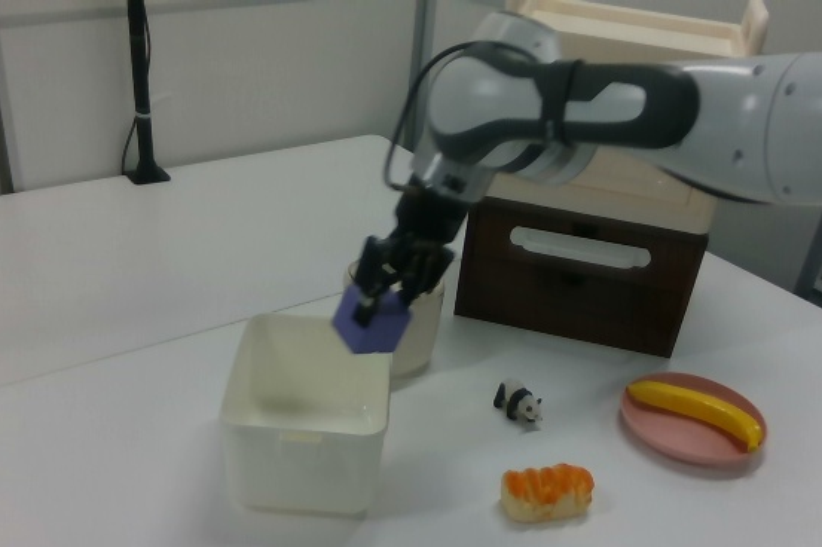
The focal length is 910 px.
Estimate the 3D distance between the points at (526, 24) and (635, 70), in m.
0.216
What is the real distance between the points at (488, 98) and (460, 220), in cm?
21.1
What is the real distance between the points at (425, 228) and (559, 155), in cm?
17.4
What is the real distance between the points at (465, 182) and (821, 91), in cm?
38.0
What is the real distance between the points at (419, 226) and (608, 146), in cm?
28.0
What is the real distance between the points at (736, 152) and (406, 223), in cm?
38.2
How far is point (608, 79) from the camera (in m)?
0.701
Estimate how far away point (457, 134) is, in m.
0.793
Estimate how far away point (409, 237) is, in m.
0.969
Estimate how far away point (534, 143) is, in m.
0.815
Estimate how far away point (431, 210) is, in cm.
94.8
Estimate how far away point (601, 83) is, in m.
0.704
